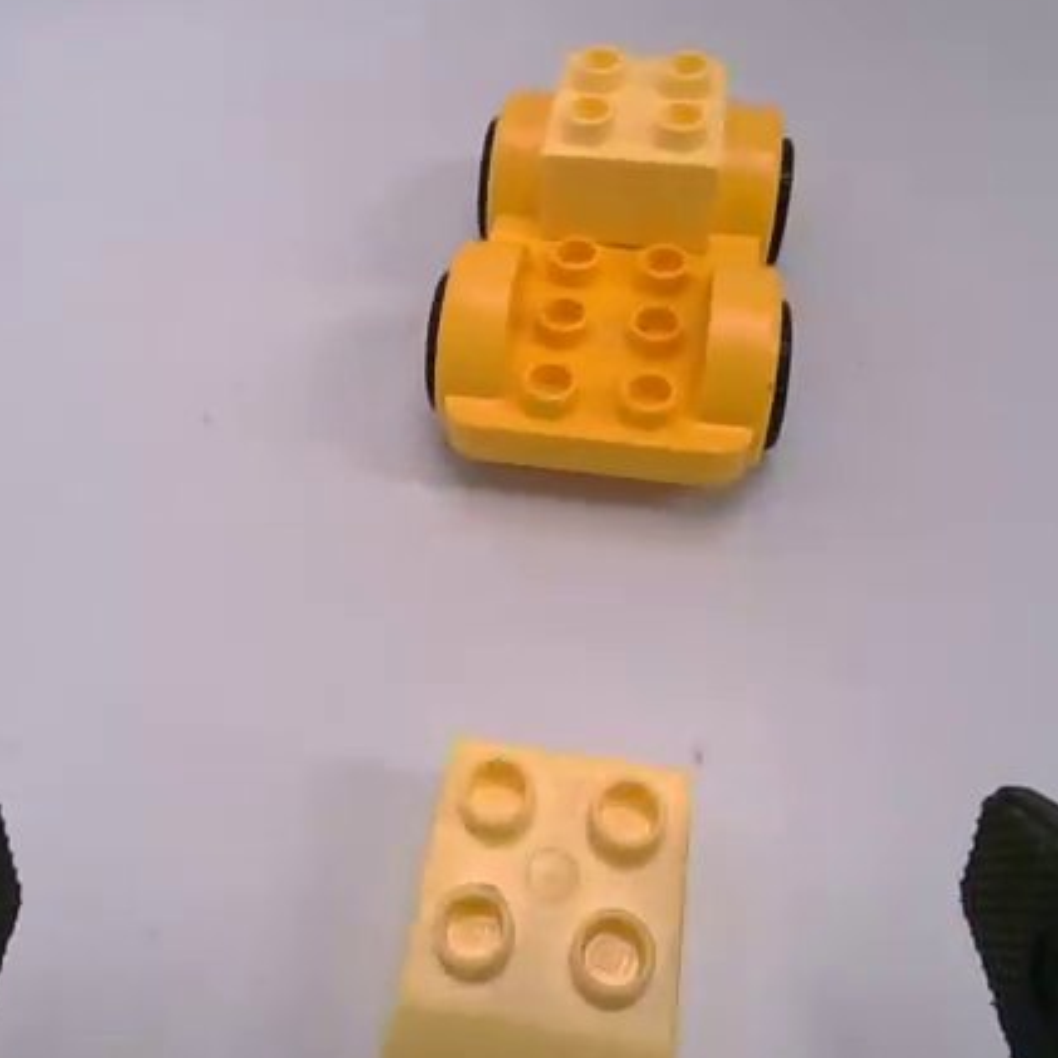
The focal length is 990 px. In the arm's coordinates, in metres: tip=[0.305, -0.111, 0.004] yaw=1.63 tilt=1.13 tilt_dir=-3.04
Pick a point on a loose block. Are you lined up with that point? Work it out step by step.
Loose block: pixel (541, 1044)
Where the gripper would land if it went straight down: (512, 920)
Gap right in the image ≈ 0.002 m
Gap up in the image ≈ -0.012 m
Image right, in the arm's axes = (cos(yaw), sin(yaw)) = (cos(1.63), sin(1.63)) = (-0.059, 0.998)
Image up, in the arm's axes = (-sin(yaw), cos(yaw)) = (-0.998, -0.059)
Move = gap right × image right + gap up × image up = 0.002 × (-0.059, 0.998) + (-0.012) × (-0.998, -0.059) = (0.012, 0.003) m
Target = tip + move = (0.305, -0.111) + (0.012, 0.003) = (0.317, -0.108) m
Length of the move = √(0.012² + 0.003²) = 0.012 m
Lined up (within 0.02 m)? 0.012 < 0.02, so yes
